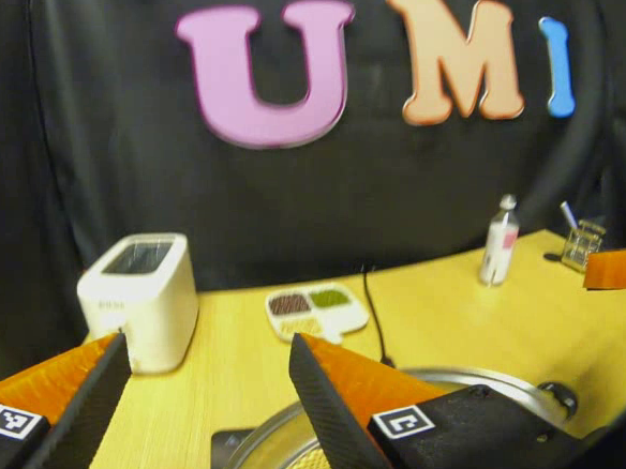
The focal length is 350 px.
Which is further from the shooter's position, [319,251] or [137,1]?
[319,251]

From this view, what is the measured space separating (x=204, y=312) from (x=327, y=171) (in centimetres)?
36.5

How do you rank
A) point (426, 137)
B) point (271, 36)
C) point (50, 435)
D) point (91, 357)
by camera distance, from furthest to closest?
point (426, 137), point (271, 36), point (91, 357), point (50, 435)

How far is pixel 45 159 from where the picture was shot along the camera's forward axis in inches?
18.79

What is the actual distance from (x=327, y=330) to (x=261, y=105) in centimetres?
43.7

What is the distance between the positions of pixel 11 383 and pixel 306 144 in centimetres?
58.6

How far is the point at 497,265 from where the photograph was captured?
0.60 m

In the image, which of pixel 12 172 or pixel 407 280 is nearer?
pixel 12 172

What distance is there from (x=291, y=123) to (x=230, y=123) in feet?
0.35

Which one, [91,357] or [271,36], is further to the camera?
[271,36]

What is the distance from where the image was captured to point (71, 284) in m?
0.55

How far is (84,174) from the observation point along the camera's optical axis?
1.699ft

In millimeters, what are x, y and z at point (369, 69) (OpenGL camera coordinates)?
(121, 326, -550)

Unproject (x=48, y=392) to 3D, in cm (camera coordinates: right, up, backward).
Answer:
(-7.6, -6.2, -7.5)

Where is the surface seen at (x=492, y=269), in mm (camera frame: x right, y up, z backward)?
(362, -86, -613)

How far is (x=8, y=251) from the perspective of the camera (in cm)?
38.0

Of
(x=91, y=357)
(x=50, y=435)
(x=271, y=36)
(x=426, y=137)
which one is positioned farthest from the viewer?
(x=426, y=137)

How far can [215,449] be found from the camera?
0.30m

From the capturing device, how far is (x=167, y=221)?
61.7cm

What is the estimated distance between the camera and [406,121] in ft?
1.98

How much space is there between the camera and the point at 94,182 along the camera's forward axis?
0.53 meters

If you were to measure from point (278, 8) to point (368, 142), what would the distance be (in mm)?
320

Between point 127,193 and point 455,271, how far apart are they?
0.70m
